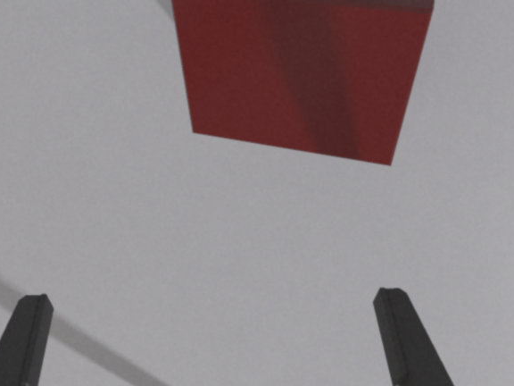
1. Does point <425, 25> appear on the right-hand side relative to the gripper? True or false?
True.
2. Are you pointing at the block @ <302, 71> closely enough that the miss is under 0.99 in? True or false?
False.
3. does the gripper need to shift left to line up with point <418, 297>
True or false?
False.
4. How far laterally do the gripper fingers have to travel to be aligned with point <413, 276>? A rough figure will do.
Right by 3 in.
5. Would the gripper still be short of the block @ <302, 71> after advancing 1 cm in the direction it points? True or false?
True.
